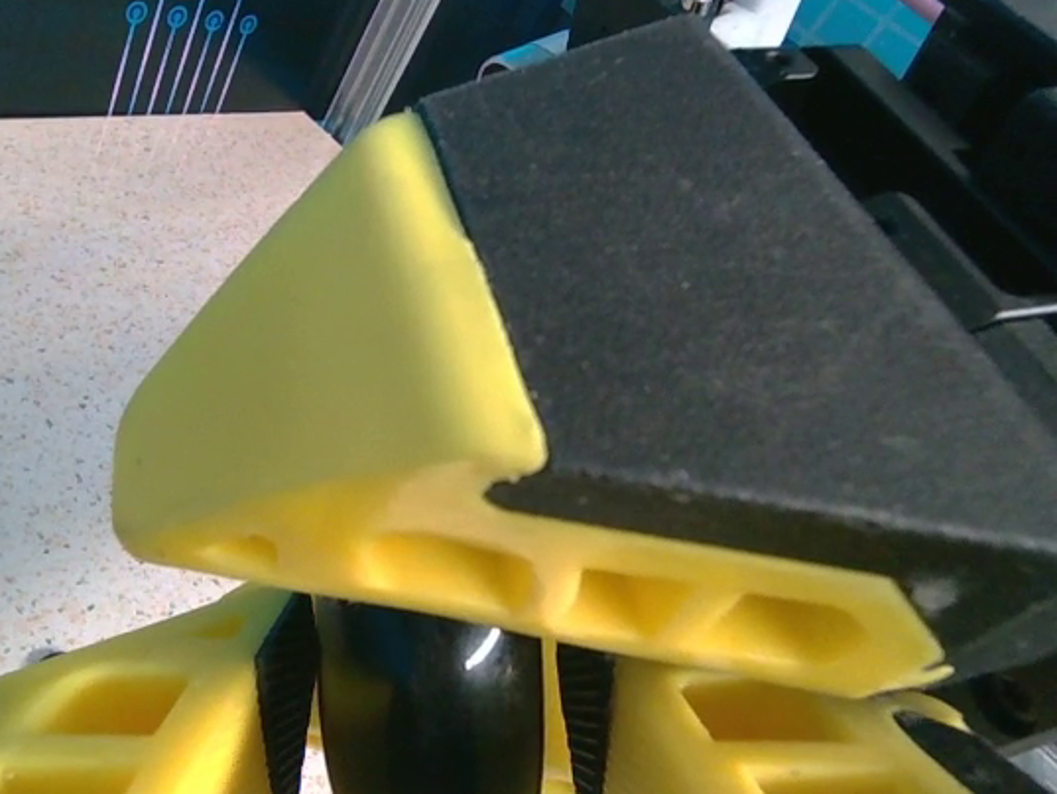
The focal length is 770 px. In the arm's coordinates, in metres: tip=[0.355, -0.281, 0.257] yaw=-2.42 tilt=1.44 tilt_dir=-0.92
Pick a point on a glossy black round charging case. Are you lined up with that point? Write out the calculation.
Glossy black round charging case: pixel (428, 714)
Spot straight below the gripper: (437, 629)
Gap right in the image: about -0.007 m
Gap up in the image: about -0.017 m
Image right, in the arm's axes = (cos(yaw), sin(yaw)) = (cos(-2.42), sin(-2.42)) = (-0.751, -0.661)
Image up, in the arm's axes = (-sin(yaw), cos(yaw)) = (0.661, -0.751)
Move = gap right * image right + gap up * image up = -0.007 * (-0.751, -0.661) + (-0.017) * (0.661, -0.751) = (-0.006, 0.017) m
New position = tip + move = (0.355, -0.281) + (-0.006, 0.017) = (0.349, -0.264) m
Distance to move = sqrt((-0.006)^2 + 0.017^2) = 0.018 m
Lined up (within 0.02 m)? 0.018 < 0.02, so yes
